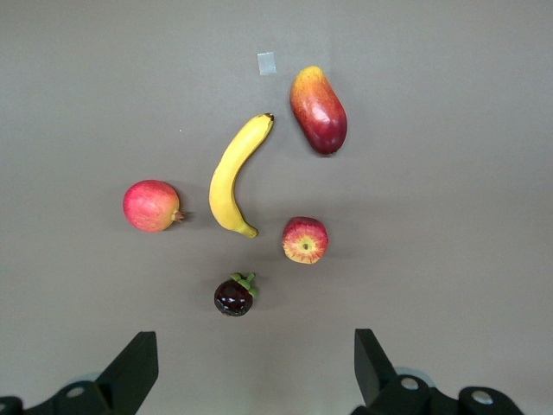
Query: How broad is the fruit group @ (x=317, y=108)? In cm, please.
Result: 6.1cm.
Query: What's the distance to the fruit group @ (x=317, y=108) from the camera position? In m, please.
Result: 0.449m.
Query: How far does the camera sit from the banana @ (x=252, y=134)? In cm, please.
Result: 47.8cm.
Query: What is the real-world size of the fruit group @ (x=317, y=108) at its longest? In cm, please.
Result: 11.5cm.
